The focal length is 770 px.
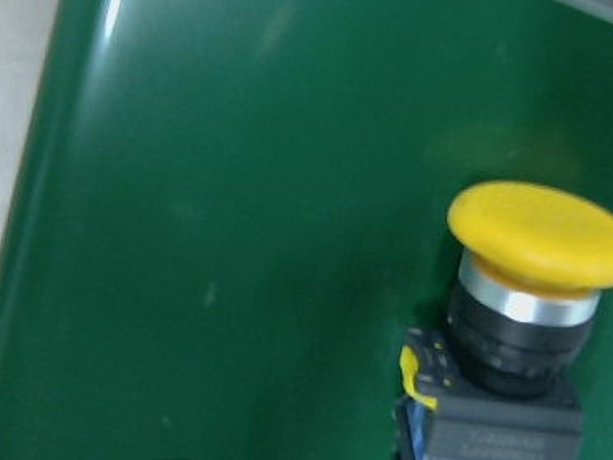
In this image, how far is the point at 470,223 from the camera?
182 mm

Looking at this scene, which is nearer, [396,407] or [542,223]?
[542,223]

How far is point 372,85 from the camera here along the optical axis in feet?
0.575

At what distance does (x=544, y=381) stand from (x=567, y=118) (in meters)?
0.067

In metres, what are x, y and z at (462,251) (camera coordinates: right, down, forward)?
(0.039, 0.005, 0.190)

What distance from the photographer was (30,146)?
0.186 metres

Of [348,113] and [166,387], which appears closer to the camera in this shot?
[348,113]

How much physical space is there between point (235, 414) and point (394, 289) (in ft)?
0.174

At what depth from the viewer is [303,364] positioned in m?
0.199

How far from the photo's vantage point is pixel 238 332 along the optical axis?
0.640ft

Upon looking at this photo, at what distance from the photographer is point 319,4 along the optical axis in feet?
0.558

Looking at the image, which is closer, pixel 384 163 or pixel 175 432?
pixel 384 163

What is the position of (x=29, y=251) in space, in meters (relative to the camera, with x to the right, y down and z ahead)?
(-0.066, 0.005, 0.191)

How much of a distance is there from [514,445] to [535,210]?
0.064 m

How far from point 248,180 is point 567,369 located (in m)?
0.097

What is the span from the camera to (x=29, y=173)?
187 millimetres

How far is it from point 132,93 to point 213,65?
0.020 metres

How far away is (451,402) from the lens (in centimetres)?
19.3

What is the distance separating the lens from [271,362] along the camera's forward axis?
0.651 ft

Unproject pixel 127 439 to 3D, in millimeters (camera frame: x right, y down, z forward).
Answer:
(-46, 54, 205)
